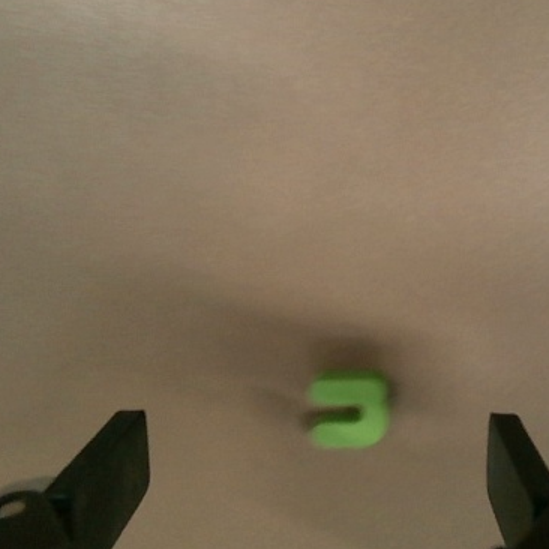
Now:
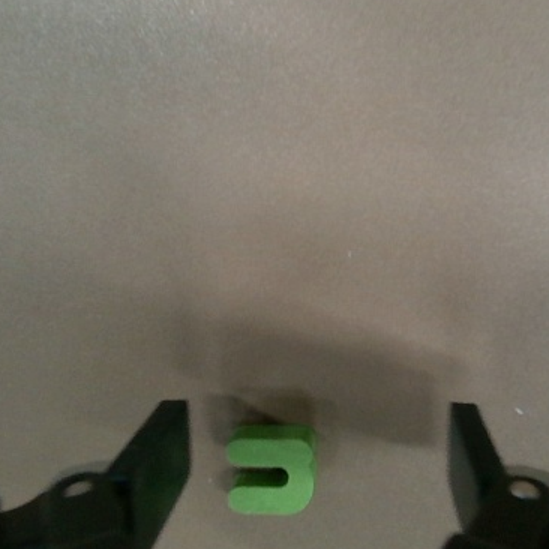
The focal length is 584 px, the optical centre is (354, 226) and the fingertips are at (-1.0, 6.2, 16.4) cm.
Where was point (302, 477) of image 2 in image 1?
[377, 411]
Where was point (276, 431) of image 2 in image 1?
[351, 373]
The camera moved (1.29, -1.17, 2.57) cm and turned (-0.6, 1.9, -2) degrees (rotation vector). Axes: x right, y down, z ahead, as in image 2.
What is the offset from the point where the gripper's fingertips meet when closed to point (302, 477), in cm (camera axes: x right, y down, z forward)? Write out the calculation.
Match in image 1: (377, 411)
Lens distortion: small
With the camera's turn undone = (377, 411) rotated by (0.6, -1.9, 2) degrees = (351, 405)
Parallax in y = 405 - 477 = -72 px
Pixels from centre = 405 - 226 = 179 px
Depth = (focal length × move down - pixels from centre × move ahead) / parallax = (584 × (-1.17) - 179 × 2.57) / (-72) = (-683.28 - 460.03) / (-72) = -1143.31 / (-72) = 15.9 cm
Right of the camera = (x - centre x) × depth / focal length = (302 - 354) × 15.9 / 584 = -1.4 cm
Down from the camera = (y - centre y) × depth / focal length = (477 - 226) × 15.9 / 584 = 6.8 cm
From the fingertips = (right, down, depth) - fingertips = (-1.4, 6.8, 15.9) - (-1.0, 6.2, 16.4) = (-0.4, 0.6, -0.5) cm
Is that point where the fingertips would close? yes
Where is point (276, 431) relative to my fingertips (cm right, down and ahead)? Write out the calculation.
Match in image 1: (351, 373)
Lens distortion: small
With the camera's turn undone = (351, 373) rotated by (0.6, -1.9, 2) degrees = (327, 366)
Parallax in y = 366 - 431 = -65 px
Pixels from centre = 366 - 226 = 140 px
Depth = (focal length × move down - pixels from centre × move ahead) / parallax = (584 × (-1.17) - 140 × 2.57) / (-65) = (-683.28 - 359.8) / (-65) = -1043.08 / (-65) = 16.0 cm
Right of the camera = (x - centre x) × depth / focal length = (276 - 354) × 16.0 / 584 = -2.1 cm
Down from the camera = (y - centre y) × depth / focal length = (431 - 226) × 16.0 / 584 = 5.6 cm
From the fingertips = (right, down, depth) - fingertips = (-2.1, 5.6, 16.0) - (-1.0, 6.2, 16.4) = (-1.1, -0.6, -0.4) cm
Is that point where the fingertips would close? yes
